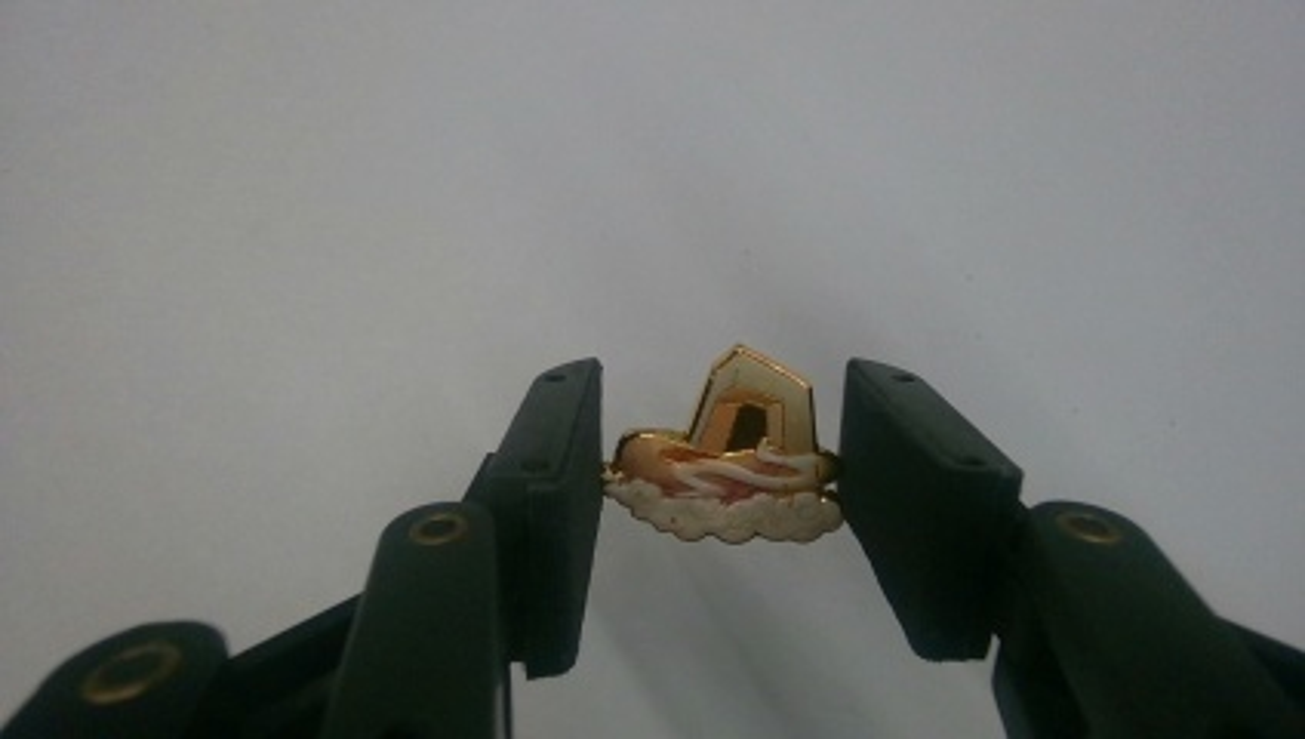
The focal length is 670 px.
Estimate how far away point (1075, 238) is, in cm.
17.8
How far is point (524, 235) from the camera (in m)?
0.169
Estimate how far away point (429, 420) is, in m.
0.152
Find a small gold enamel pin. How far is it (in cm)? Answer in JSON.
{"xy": [727, 481], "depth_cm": 8.5}
